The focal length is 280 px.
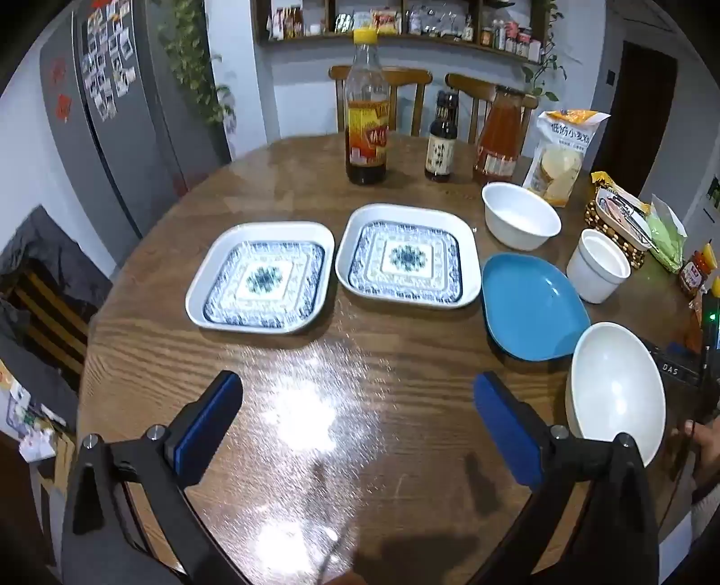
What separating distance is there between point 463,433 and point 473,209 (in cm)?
33.3

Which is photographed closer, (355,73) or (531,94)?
(355,73)

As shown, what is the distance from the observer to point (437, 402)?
203 millimetres

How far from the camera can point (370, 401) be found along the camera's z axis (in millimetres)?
208

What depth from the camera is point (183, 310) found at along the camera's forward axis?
0.917 feet

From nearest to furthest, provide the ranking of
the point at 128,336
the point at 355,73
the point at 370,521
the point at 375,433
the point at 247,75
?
the point at 370,521 < the point at 375,433 < the point at 128,336 < the point at 355,73 < the point at 247,75

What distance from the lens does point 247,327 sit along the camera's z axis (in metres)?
0.25

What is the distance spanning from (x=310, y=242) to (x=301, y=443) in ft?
0.76

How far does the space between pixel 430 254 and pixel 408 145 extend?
1.432 feet

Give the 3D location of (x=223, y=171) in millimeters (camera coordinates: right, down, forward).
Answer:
(-351, -314, 592)

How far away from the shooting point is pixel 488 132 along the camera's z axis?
0.35 m

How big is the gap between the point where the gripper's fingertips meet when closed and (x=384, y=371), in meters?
0.10

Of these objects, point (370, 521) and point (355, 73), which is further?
point (355, 73)

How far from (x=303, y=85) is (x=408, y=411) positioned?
147.1 cm

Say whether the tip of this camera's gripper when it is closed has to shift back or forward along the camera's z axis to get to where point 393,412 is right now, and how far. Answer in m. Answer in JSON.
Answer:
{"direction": "forward", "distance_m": 0.070}

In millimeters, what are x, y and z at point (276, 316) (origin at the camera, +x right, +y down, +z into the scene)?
(-85, 22, 265)

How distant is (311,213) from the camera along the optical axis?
397 mm

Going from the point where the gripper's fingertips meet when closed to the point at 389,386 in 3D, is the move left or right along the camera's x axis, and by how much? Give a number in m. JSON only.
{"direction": "right", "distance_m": 0.023}

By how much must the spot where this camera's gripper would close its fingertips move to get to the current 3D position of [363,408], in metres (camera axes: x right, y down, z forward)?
(0.002, 0.055, 0.074)

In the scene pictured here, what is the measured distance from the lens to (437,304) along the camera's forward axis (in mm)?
260

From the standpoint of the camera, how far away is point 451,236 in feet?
1.10

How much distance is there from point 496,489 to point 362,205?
391mm

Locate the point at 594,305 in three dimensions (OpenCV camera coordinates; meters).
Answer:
(0.294, 0.014, 0.257)

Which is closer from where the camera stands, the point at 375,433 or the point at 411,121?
the point at 375,433

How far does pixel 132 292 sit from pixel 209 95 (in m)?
1.15

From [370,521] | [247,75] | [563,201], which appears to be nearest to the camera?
[370,521]

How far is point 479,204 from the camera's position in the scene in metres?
0.41
